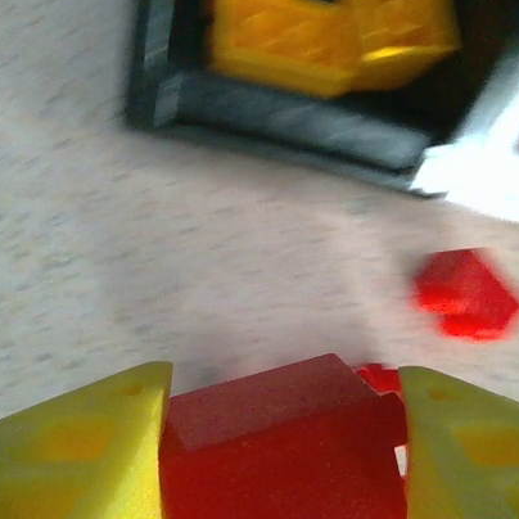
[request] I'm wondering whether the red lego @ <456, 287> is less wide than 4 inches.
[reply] yes
